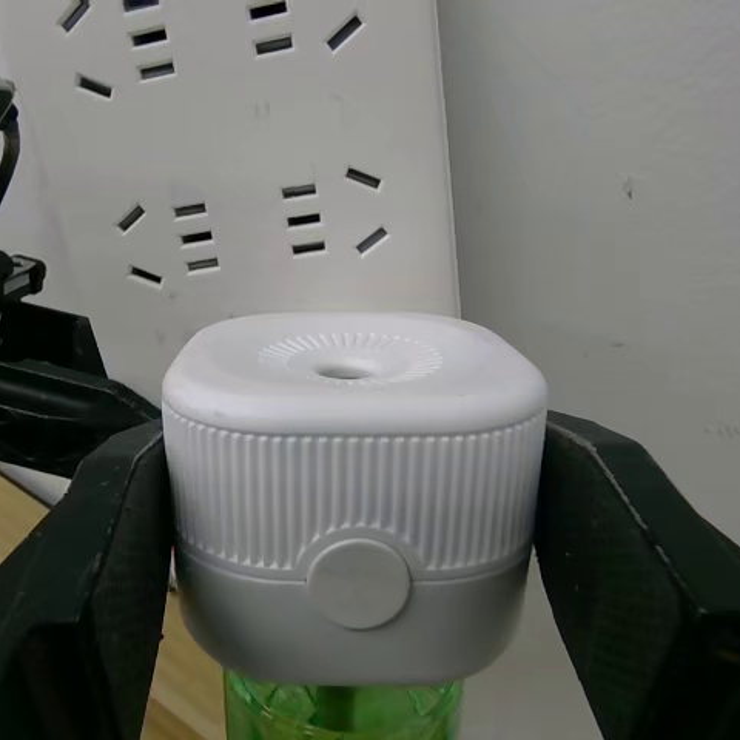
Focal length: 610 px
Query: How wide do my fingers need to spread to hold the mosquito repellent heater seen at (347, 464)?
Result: Somewhere near 5.0 centimetres.
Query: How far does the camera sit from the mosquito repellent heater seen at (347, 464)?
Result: That's 7.3 centimetres.
